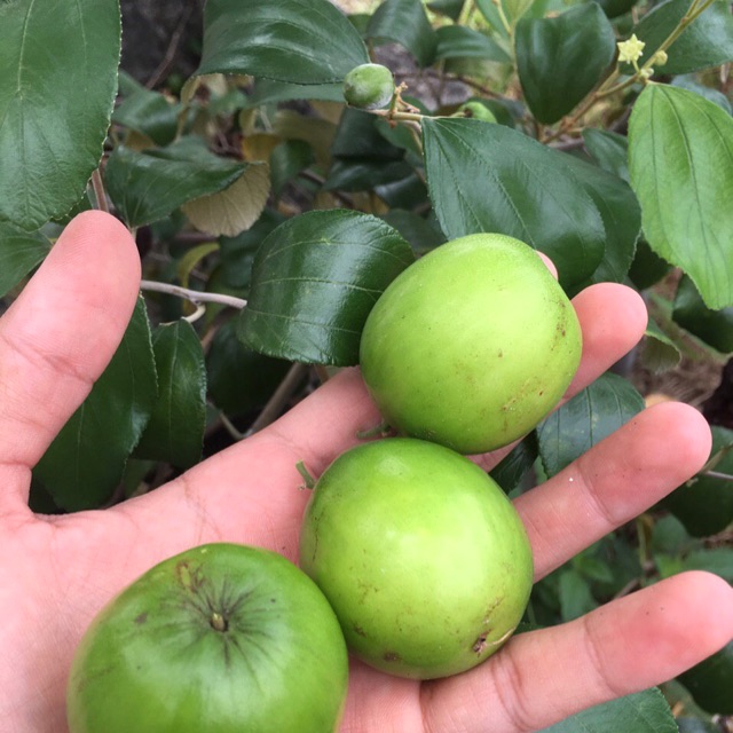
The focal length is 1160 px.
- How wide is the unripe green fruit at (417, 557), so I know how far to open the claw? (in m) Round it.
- approximately 0.04 m
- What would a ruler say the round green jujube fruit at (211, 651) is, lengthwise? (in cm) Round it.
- approximately 5 cm
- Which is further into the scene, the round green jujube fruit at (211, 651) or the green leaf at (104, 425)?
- the green leaf
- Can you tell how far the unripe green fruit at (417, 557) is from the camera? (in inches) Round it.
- approximately 9 in
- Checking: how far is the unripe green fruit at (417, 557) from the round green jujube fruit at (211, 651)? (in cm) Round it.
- approximately 4 cm
